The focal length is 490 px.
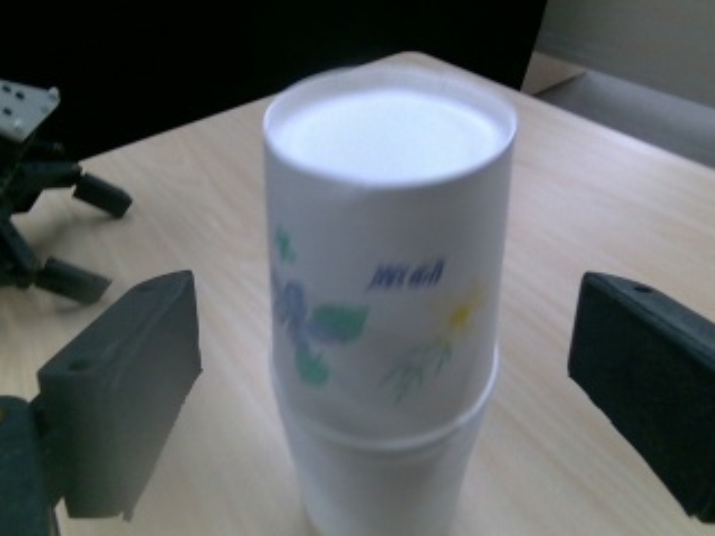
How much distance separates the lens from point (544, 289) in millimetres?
323

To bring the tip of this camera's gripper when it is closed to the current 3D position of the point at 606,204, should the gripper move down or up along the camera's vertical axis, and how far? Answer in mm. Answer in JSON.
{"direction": "up", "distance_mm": 56}

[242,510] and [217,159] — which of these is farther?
[217,159]

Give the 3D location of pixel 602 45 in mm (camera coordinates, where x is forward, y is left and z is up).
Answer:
(1453, -723, 659)

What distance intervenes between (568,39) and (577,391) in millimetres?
1565

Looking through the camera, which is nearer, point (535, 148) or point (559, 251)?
point (559, 251)

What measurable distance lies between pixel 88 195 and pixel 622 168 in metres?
0.442

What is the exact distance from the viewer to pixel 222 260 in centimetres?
35.7

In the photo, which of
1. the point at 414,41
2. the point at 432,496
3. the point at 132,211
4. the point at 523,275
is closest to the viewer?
the point at 432,496

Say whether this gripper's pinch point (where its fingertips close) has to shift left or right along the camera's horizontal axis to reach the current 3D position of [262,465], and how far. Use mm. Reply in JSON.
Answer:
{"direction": "left", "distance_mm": 52}

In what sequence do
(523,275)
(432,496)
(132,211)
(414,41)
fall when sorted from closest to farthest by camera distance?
(432,496) → (523,275) → (132,211) → (414,41)

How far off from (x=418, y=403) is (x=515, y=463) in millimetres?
133

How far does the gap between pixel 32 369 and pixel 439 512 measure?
250 millimetres

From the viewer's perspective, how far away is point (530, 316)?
1.004 feet

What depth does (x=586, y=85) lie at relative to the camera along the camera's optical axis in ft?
6.123

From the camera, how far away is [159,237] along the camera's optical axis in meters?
0.377

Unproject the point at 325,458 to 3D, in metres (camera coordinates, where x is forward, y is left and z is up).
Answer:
(0.157, 0.011, -0.062)

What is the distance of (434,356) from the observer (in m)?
0.126

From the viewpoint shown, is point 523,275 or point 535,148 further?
point 535,148

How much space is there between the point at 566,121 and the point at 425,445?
0.433 m

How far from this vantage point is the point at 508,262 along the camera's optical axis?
1.118ft

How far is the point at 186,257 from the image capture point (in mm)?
360

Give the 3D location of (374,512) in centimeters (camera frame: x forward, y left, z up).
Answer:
(17.3, -0.6, -8.8)

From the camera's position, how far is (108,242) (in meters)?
0.374

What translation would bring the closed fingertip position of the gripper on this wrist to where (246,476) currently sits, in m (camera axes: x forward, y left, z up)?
(0.124, 0.059, -0.096)

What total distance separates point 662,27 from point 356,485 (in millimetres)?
1590

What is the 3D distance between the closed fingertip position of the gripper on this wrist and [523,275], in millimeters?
244
